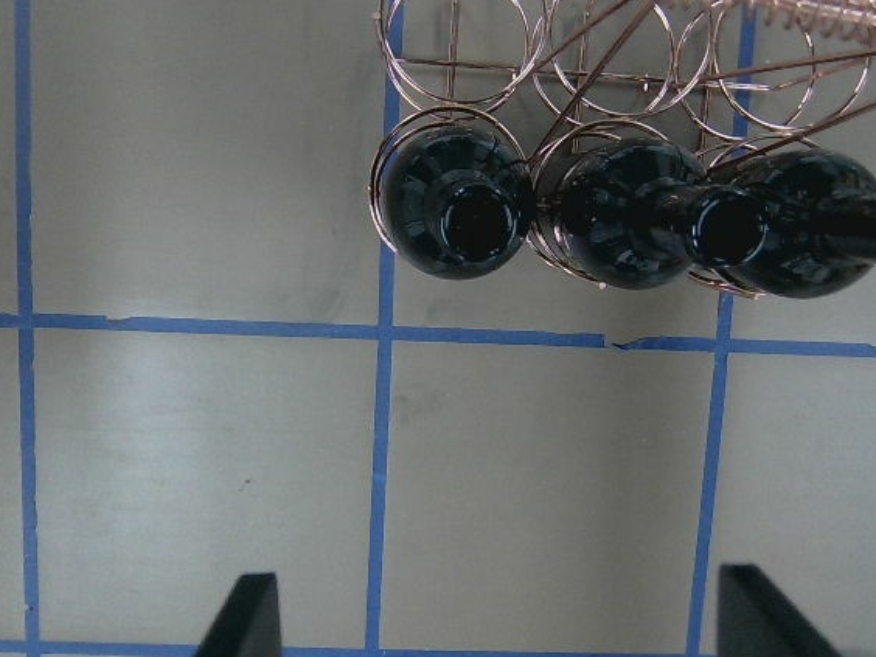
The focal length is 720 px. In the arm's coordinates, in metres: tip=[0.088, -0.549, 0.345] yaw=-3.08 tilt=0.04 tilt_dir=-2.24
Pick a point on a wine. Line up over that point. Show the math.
Wine: at (476, 216)
Where the gripper would land: (445, 371)
Error right in the picture ≈ 0.003 m
Error up in the picture ≈ 0.088 m
Picture right, in the arm's axes = (cos(yaw), sin(yaw)) = (cos(-3.08), sin(-3.08)) = (-0.998, -0.062)
Picture up, in the arm's axes = (-sin(yaw), cos(yaw)) = (0.062, -0.998)
Move = error right · picture right + error up · picture up = 0.003 · (-0.998, -0.062) + 0.088 · (0.062, -0.998) = (0.002, -0.088) m
Target = tip + move = (0.088, -0.549) + (0.002, -0.088) = (0.090, -0.637) m
Distance to move = √(0.002² + (-0.088)²) = 0.088 m
Lined up before moving (within 0.02 m)? 0.088 ≥ 0.02, so no
